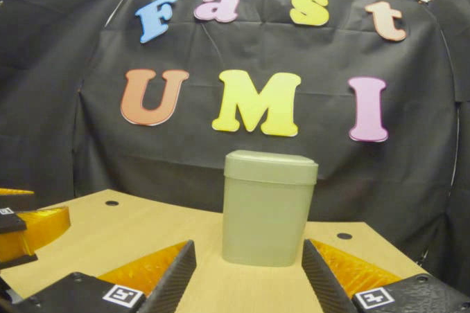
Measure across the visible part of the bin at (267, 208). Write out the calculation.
Physical span ≈ 18.4 cm
Edge pixels: (223, 205), (308, 214)
Span in the image = √((308 − 223)² + (214 − 205)²) = 85 px
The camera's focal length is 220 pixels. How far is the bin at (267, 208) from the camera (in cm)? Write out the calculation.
Depth = focal length × physical span ÷ span in the image = 220 × 18.4 ÷ 85 = 47.6 cm
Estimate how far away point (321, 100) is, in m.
0.858
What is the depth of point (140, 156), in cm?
87.5
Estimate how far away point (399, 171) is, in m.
0.772
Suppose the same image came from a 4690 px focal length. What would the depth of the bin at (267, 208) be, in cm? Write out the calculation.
Depth = focal length × physical span ÷ span in the image = 4690 × 18.4 ÷ 85 = 1015.2 cm
